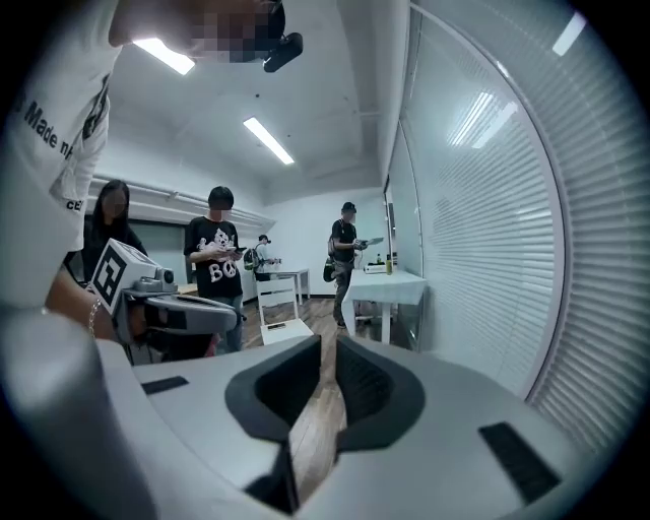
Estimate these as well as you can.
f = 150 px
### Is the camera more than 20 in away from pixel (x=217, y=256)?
yes

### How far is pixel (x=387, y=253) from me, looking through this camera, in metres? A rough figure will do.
around 2.85 m

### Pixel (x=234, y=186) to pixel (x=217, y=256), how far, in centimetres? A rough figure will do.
around 276 cm

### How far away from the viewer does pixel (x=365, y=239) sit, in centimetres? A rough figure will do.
around 298 cm

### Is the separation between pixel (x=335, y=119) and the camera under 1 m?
no

